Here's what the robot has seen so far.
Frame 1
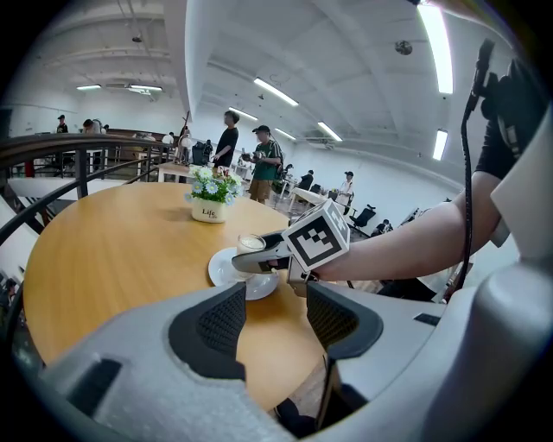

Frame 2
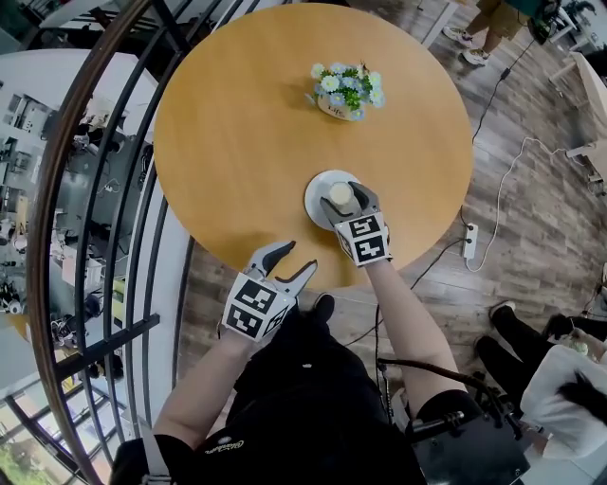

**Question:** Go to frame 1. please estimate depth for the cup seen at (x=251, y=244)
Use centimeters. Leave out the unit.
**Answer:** 24.6

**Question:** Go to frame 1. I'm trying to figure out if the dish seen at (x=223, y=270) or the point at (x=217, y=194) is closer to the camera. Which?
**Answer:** dish seen at (x=223, y=270)

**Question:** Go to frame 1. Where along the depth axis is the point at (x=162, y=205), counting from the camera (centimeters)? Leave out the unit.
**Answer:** 40.0

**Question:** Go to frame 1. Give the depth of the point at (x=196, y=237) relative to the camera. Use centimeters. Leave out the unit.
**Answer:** 32.0

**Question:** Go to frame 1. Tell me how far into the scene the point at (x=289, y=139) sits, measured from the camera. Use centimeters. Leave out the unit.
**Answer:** 556.8

